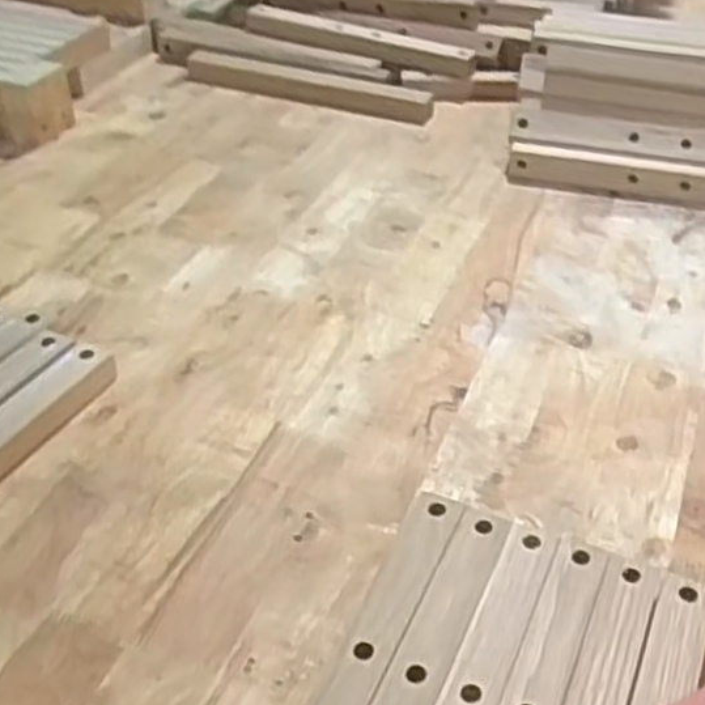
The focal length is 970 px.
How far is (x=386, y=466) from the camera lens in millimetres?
686

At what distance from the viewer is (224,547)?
633 millimetres

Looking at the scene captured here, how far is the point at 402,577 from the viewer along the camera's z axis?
58.5 centimetres

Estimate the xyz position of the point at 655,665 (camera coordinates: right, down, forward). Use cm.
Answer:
(17.3, 17.8, 53.7)

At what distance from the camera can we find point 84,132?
107.0 centimetres

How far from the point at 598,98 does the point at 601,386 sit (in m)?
0.393

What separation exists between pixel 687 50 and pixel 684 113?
88 mm

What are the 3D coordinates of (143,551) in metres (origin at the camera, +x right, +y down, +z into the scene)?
(-0.135, 0.129, 0.632)

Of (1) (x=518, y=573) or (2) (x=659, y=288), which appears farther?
(2) (x=659, y=288)

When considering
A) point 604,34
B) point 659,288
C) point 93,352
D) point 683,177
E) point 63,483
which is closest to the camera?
point 63,483

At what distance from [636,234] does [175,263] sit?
1.440 feet

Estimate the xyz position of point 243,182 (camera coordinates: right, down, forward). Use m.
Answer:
(-0.111, -0.175, 1.008)

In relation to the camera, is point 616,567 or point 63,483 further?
point 63,483

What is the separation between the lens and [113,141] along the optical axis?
1.061m

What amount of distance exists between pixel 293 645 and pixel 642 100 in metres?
0.706

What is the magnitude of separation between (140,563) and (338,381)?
21.5 cm

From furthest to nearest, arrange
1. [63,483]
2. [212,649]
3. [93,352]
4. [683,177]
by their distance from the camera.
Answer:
[683,177], [93,352], [63,483], [212,649]

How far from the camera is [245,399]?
749 mm

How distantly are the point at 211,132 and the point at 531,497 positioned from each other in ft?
2.016

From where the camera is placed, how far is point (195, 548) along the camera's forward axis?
0.633m

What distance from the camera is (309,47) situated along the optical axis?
46.19 inches

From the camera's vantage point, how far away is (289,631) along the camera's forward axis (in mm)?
582

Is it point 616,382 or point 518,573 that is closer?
point 518,573
